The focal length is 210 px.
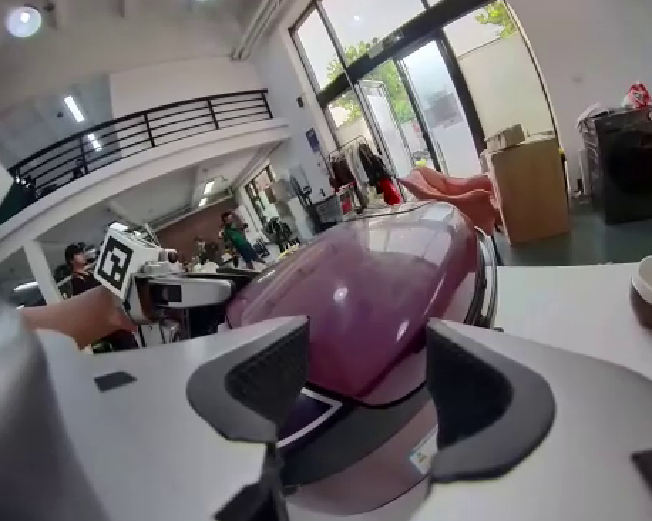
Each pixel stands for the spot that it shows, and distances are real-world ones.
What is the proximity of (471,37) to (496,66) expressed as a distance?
1.626 ft

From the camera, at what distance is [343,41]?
2493 mm

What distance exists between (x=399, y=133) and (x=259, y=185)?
455.0 centimetres

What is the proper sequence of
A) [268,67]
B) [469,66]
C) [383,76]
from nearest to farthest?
[469,66] → [383,76] → [268,67]

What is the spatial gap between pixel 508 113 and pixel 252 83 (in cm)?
514.5

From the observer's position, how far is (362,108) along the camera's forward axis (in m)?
2.950

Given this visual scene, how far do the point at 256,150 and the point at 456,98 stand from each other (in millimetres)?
4717

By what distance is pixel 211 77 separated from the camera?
3.394 metres

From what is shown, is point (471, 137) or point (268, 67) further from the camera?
point (268, 67)

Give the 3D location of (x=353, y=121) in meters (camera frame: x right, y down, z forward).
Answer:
(0.429, -2.454, 3.294)

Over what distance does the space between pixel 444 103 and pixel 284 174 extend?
12.558 ft

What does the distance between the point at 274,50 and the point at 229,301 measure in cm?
537.2

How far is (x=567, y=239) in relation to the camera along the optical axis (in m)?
1.082

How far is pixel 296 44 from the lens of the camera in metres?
3.060

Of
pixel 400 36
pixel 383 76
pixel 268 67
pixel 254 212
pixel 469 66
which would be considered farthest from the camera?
pixel 254 212

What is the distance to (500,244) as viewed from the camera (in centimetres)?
152.8

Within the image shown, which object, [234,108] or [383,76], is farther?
[234,108]

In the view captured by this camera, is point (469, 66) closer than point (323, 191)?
Yes

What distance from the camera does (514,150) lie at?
1.035 meters

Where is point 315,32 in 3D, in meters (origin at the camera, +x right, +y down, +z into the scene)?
(-0.423, -4.200, 2.695)

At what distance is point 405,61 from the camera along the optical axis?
209.4 centimetres

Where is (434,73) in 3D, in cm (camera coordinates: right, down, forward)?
(137.8, -245.6, 192.4)

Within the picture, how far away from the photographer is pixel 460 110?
1.997m
